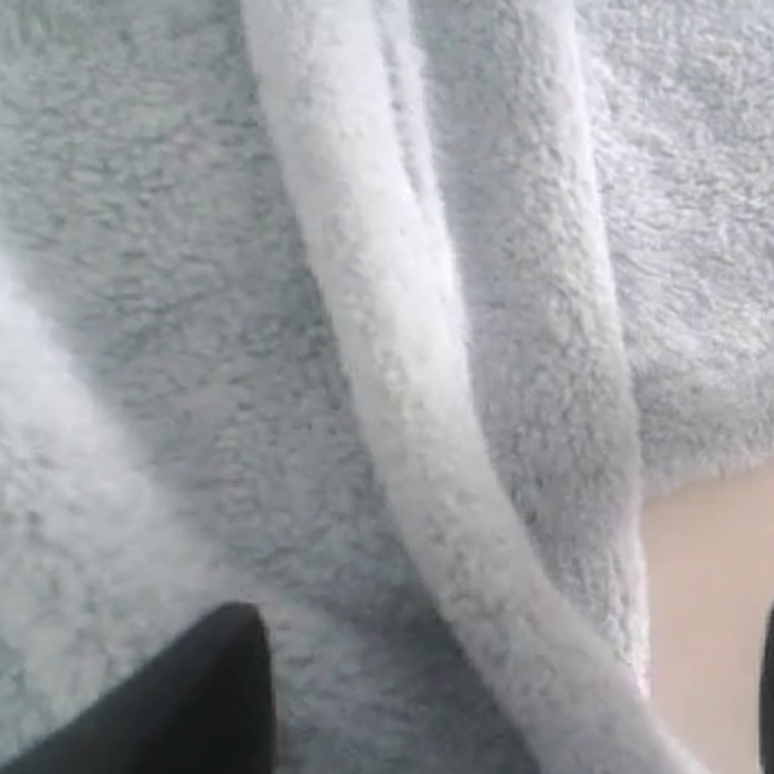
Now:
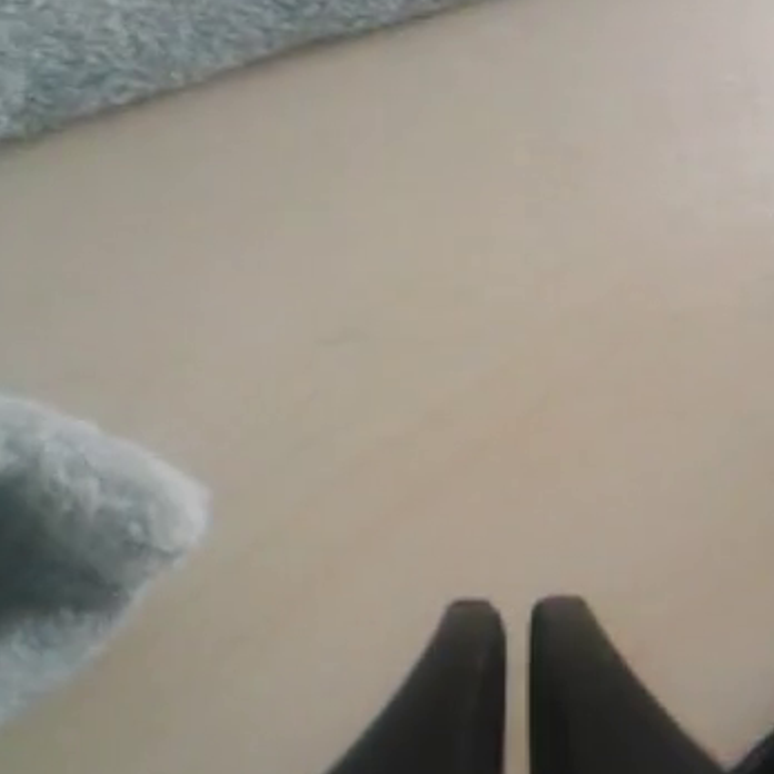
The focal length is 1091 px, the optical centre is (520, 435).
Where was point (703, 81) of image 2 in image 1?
out of view
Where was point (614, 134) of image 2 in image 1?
out of view
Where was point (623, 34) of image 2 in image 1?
out of view
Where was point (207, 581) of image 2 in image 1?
out of view
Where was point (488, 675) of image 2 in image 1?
on the gripper
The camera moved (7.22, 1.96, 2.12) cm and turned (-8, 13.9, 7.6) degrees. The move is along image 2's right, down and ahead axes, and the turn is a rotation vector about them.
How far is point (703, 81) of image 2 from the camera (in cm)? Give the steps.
In image 1: out of view, so can't triangulate
Depth by eye: about 24.1 cm
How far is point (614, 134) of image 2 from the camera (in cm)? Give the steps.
In image 1: out of view, so can't triangulate
Depth by eye: about 22.7 cm
